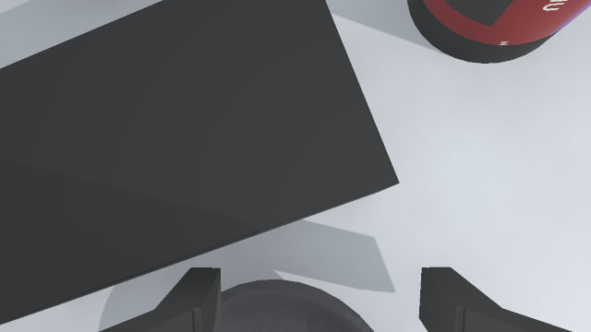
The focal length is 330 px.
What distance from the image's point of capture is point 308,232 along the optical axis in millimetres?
130

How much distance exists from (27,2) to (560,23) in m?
0.228

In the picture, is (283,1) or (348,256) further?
(348,256)

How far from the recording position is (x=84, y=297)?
0.138 m

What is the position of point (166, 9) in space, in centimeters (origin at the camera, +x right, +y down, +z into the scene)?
(-3.9, -4.8, 10.0)

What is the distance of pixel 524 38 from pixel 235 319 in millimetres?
141

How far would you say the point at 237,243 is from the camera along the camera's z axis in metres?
0.133

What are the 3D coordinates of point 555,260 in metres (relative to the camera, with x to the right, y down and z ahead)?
(0.093, 0.034, 0.118)

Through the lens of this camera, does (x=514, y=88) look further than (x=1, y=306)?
Yes

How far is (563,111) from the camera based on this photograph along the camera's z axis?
0.407 feet

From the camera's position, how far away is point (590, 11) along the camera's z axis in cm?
12.8

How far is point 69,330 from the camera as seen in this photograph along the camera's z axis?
0.137 m

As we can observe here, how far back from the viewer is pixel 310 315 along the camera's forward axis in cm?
12.0

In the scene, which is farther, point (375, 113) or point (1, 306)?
point (375, 113)

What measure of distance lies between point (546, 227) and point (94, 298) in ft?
0.589

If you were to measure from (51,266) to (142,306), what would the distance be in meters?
0.051

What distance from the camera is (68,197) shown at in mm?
96

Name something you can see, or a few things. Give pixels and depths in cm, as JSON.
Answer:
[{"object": "box", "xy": [174, 142], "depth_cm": 9.4}]
